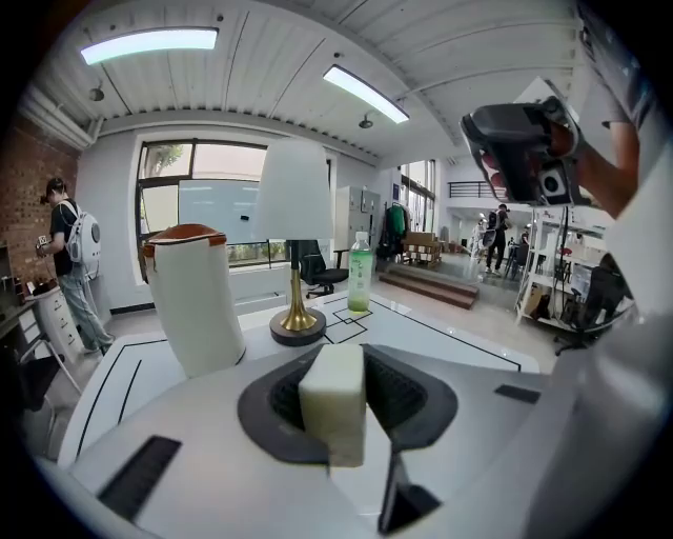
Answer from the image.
lens-to-surface at (304, 274) distance (m):
2.1
the surface at (345, 300) depth (m):
0.5
sensor-to-surface at (255, 139) distance (m):
2.1
